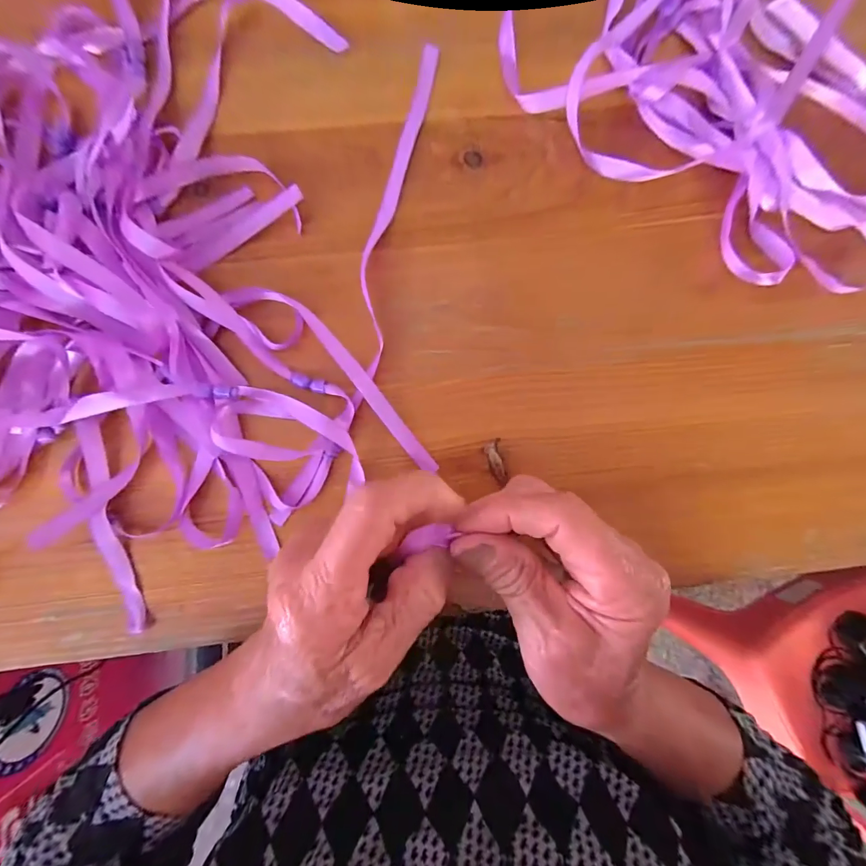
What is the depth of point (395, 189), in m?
0.230
